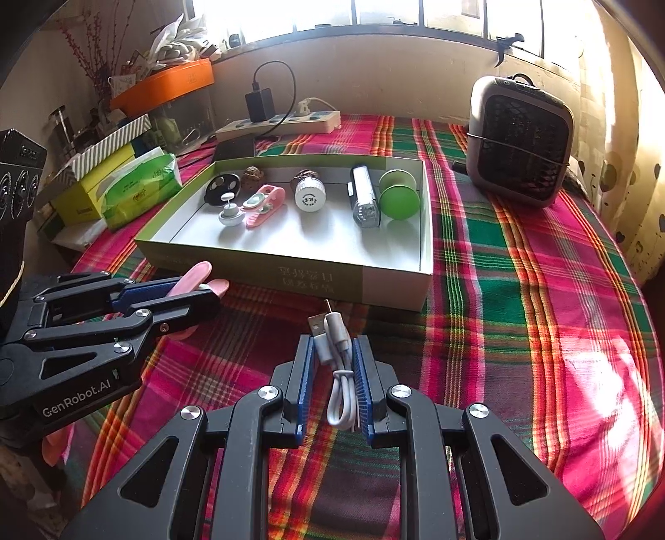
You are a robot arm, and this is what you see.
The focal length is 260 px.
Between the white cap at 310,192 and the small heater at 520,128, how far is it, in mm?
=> ~218 mm
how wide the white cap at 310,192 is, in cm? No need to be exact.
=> ~3 cm
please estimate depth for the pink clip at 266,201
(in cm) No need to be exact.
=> ~22 cm
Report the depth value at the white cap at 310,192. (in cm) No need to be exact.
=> ~21 cm
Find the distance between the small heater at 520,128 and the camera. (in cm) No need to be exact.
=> ~16 cm
